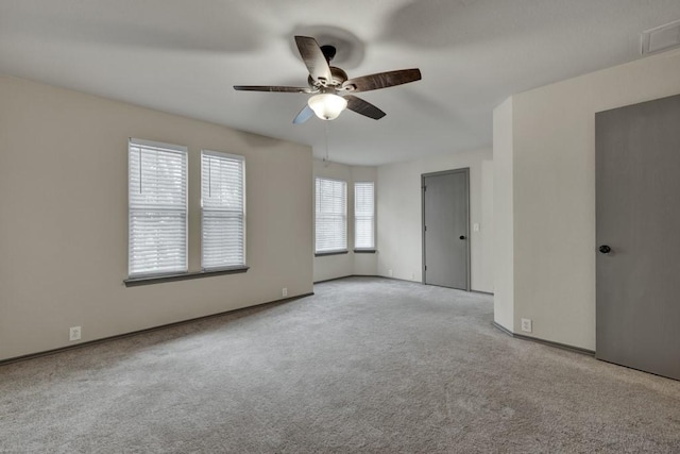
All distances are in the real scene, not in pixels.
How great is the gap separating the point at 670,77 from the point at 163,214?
492 cm

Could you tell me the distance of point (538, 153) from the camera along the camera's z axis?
10.3 ft

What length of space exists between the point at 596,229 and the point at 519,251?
2.23ft

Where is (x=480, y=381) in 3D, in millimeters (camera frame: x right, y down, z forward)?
(1076, 1177, 2418)

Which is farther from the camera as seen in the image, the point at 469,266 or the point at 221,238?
the point at 469,266

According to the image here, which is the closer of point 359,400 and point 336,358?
point 359,400

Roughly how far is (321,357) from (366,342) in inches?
22.0

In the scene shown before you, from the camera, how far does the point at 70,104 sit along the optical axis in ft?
10.1

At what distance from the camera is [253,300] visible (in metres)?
4.56

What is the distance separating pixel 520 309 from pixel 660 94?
7.13ft

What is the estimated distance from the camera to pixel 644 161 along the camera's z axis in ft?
8.28

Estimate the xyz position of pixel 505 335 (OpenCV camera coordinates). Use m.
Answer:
(1.78, 1.17, 3.40)

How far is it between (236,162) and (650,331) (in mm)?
4657

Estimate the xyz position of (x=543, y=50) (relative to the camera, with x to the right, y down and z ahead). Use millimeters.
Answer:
(1554, -1347, 2416)

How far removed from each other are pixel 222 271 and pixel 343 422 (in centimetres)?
283

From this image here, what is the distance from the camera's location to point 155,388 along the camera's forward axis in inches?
91.7

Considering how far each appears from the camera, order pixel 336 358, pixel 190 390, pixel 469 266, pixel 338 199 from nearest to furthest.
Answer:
pixel 190 390 → pixel 336 358 → pixel 469 266 → pixel 338 199

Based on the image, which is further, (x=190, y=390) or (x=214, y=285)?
(x=214, y=285)

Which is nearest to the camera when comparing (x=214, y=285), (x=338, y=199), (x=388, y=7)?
(x=388, y=7)

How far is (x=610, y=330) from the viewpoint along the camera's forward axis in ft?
8.82

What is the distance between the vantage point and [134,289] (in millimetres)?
3480

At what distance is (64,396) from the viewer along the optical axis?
2.23m

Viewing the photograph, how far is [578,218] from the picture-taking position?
291 cm
